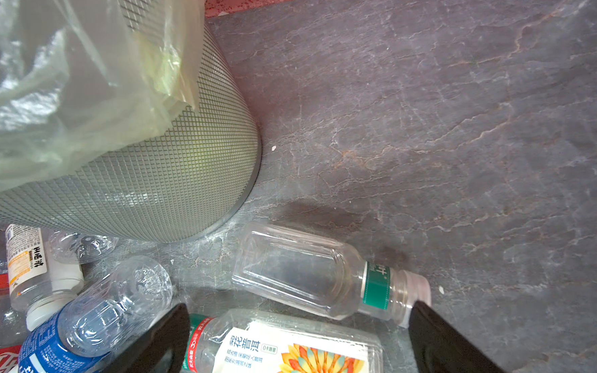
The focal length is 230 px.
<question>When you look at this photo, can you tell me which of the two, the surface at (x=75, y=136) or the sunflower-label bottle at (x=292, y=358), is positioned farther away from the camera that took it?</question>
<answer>the sunflower-label bottle at (x=292, y=358)</answer>
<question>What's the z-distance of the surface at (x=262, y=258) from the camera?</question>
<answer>20.3 cm</answer>
